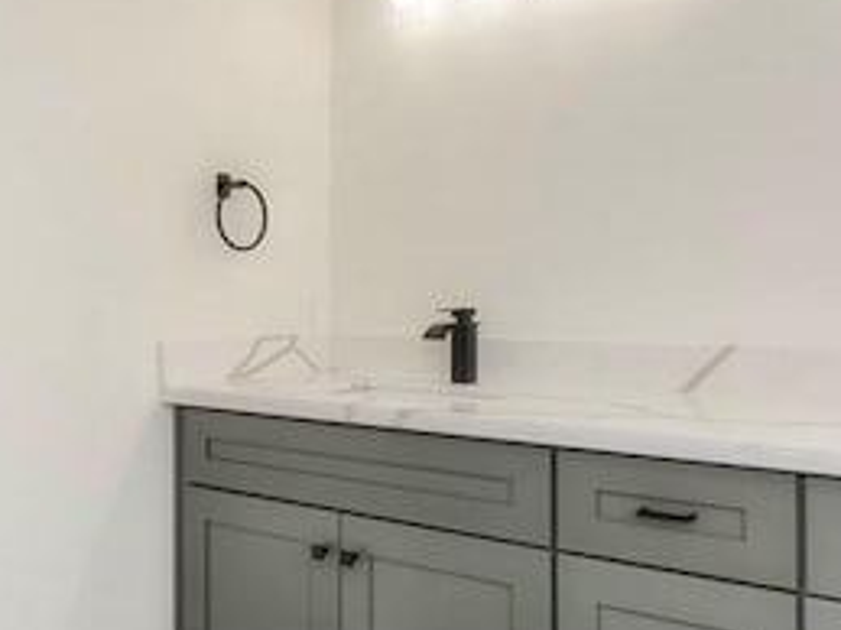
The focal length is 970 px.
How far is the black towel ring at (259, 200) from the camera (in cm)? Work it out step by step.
Endpoints: (241, 176), (241, 253)
True size ≈ 19.2 cm
Size in the image = 253 - 176 = 77 px
Depth = focal length × true size / size in the image = 970 × 19.2 / 77 = 241.9 cm
